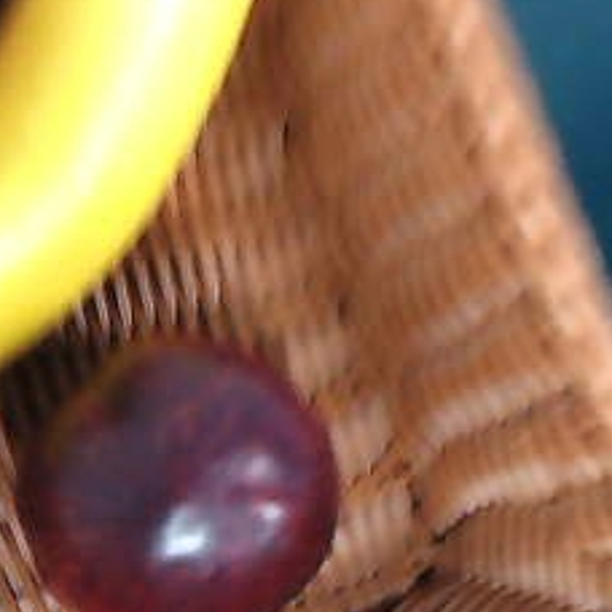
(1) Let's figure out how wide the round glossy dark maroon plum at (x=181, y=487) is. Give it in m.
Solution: around 0.057 m
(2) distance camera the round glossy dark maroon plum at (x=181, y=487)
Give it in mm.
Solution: around 207 mm
